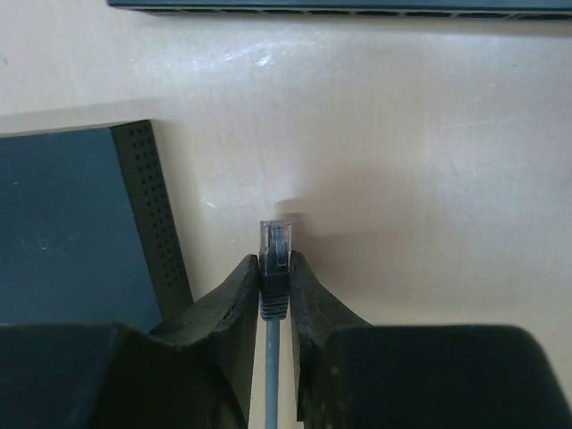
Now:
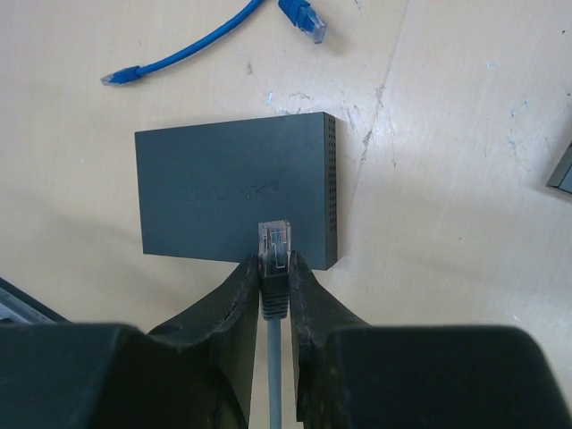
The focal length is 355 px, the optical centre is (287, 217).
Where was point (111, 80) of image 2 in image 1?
out of view
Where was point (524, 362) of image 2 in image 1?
on the gripper
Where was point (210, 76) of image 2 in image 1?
out of view
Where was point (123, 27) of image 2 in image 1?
out of view
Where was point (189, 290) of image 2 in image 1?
out of view
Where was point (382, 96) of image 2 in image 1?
out of view
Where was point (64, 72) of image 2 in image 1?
out of view
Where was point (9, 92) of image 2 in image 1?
out of view
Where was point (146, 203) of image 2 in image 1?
out of view
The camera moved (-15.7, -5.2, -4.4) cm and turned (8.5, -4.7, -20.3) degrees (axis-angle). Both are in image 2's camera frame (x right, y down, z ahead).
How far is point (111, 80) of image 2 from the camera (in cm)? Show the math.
Same point in image 1: out of view, so can't triangulate
Depth by eye ≈ 30.0 cm
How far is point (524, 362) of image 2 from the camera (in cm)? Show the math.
Same point in image 1: it moves with the camera, so can't triangulate
Depth by eye ≈ 3.2 cm
